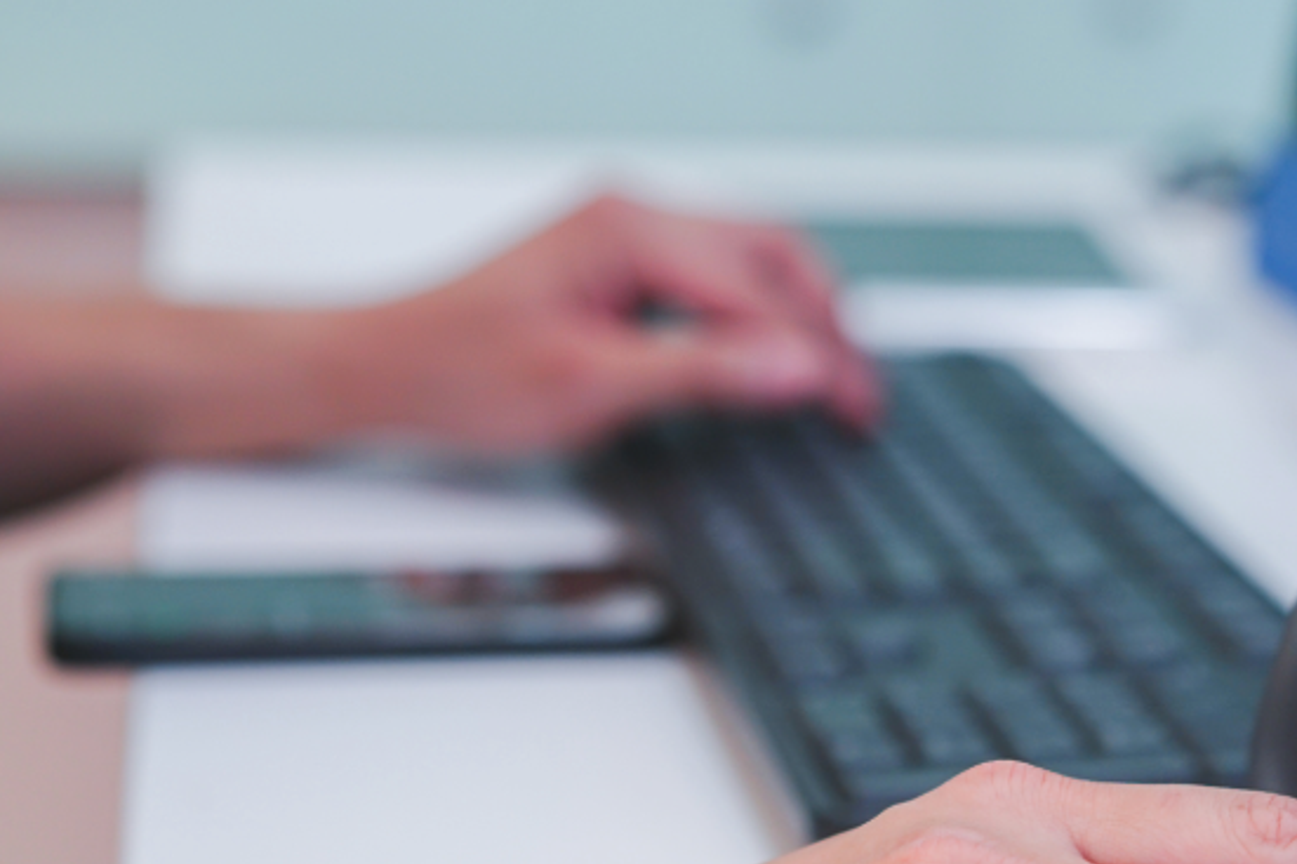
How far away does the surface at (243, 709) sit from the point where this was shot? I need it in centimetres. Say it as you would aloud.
sixty-six centimetres
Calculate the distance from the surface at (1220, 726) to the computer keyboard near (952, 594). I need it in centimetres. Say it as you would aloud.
ten centimetres
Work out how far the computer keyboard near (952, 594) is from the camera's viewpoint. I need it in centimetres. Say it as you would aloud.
sixty-nine centimetres
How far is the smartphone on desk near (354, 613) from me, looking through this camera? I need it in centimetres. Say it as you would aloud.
sixty-nine centimetres
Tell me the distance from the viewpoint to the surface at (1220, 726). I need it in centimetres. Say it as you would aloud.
sixty-two centimetres
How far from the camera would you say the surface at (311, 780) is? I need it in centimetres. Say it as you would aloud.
sixty-three centimetres
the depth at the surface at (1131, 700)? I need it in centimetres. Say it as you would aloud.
sixty-three centimetres
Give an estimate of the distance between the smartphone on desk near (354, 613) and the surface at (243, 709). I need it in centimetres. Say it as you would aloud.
four centimetres
